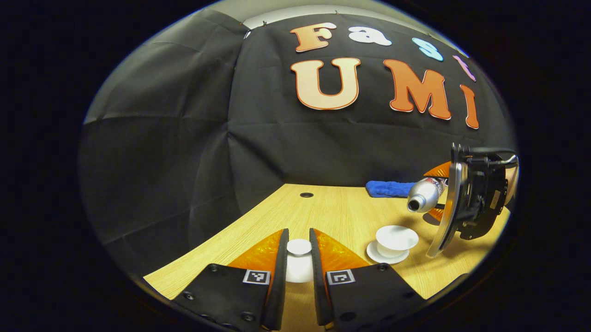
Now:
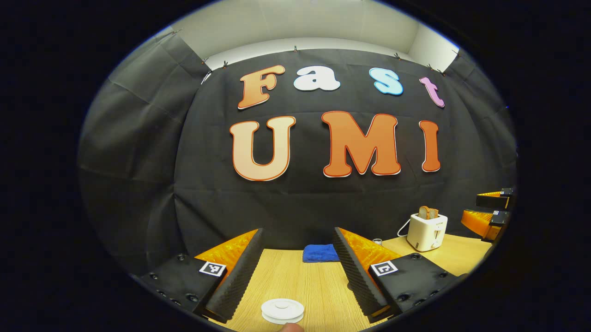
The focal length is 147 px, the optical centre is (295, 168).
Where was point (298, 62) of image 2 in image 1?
[345, 22]
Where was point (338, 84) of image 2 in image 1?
[389, 42]
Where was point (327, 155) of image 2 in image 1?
[392, 92]
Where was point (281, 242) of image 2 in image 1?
[341, 178]
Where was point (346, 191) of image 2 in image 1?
[409, 125]
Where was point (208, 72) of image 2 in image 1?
[248, 30]
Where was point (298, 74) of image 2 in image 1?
[350, 31]
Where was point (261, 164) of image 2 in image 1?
[329, 94]
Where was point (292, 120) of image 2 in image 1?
[356, 61]
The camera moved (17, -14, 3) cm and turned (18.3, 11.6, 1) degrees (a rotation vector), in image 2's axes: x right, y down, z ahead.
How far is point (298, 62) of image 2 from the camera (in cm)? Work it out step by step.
Match in image 1: (345, 22)
Lens distortion: too large to triangulate
Estimated depth ≈ 70.2 cm
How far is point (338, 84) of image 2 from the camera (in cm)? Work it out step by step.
Match in image 1: (389, 42)
Lens distortion: too large to triangulate
Estimated depth ≈ 63.1 cm
